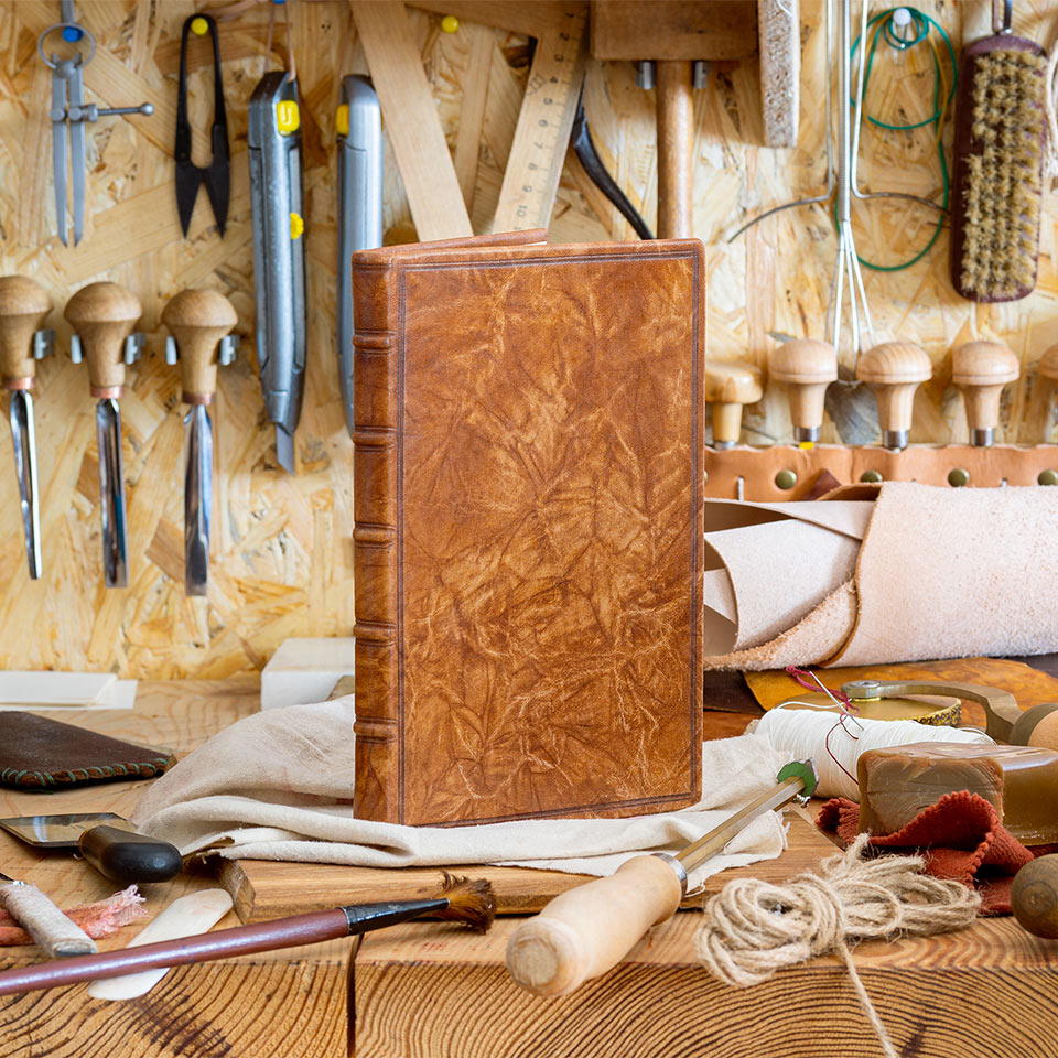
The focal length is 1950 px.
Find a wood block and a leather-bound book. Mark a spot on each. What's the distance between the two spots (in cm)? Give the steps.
Wood block: pixel (511, 885), depth ~ 66.7 cm
Leather-bound book: pixel (529, 527), depth ~ 70.3 cm
Offset in the image plane ~ 12.3 cm
Depth offset = 70.3 - 66.7 = 3.6 cm
Distance = sqrt(offset in the image plane**2 + depth offset**2) = sqrt(12.3**2 + 3.6**2) = 12.8 cm
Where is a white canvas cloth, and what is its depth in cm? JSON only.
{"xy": [317, 820], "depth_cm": 69.5}
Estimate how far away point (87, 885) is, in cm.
69.6
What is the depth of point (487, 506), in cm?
69.7
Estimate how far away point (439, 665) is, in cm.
69.8
